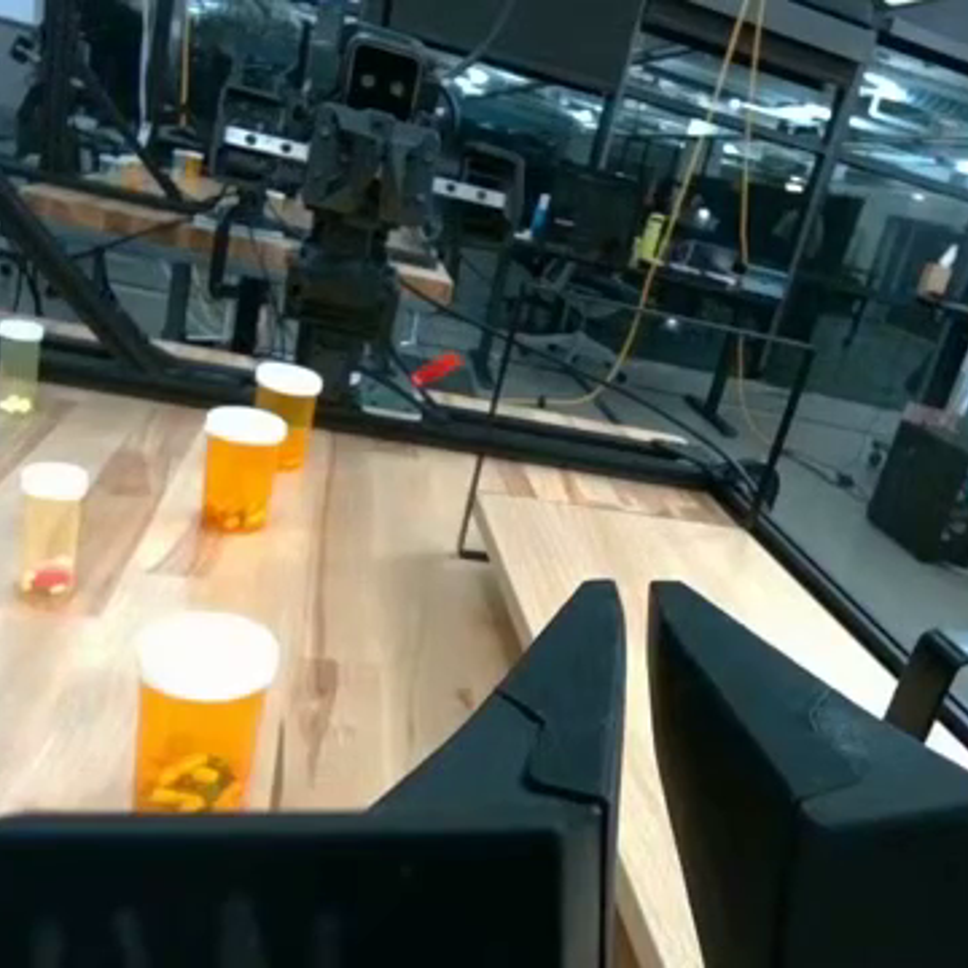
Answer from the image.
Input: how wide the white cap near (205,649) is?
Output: 44 mm
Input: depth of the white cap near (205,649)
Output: 296 mm
